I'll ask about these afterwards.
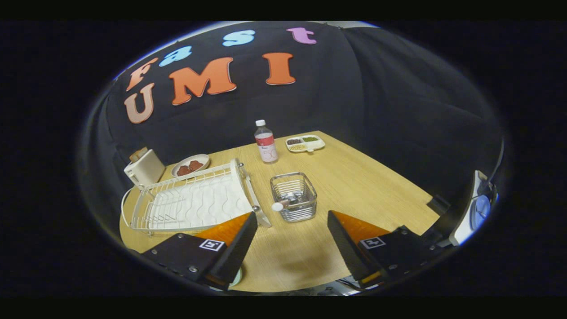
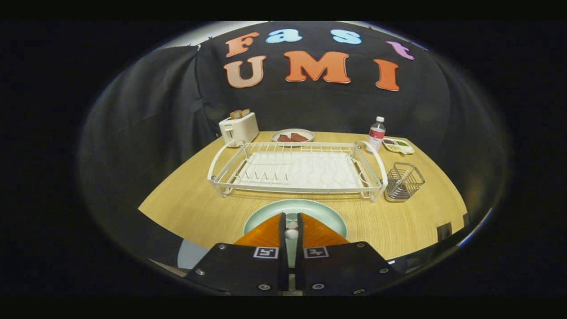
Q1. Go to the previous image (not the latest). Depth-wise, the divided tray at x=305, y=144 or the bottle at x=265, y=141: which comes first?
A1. That's the bottle.

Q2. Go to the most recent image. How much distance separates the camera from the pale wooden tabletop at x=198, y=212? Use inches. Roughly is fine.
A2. Its depth is about 13 inches.

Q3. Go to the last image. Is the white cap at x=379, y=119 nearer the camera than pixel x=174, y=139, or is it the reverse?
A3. The nearer one is the white cap at x=379, y=119.

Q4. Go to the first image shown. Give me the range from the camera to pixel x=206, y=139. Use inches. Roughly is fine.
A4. I'd say 28 inches.

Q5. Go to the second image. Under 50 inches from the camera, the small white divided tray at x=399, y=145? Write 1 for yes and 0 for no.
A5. 1

